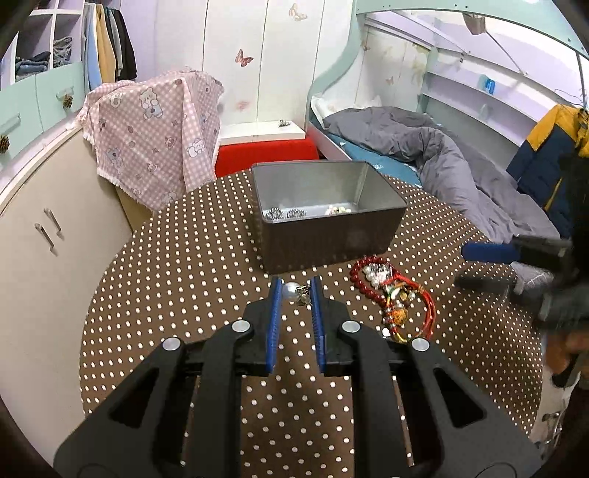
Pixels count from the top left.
the spot at (282,37) distance from lens - 1.138 metres
farther one between the spot at (455,64) and the spot at (336,262) - the spot at (455,64)
depth order the spot at (281,37) vs the spot at (332,174) - farther - the spot at (281,37)
point-to-point distance the spot at (389,213)–the spot at (393,203) - 0.034 metres
the spot at (389,213) depth from viewpoint - 0.198 metres
dist the spot at (332,174) to the spot at (455,64) - 2.110 metres
range to the spot at (393,203) - 0.225 metres
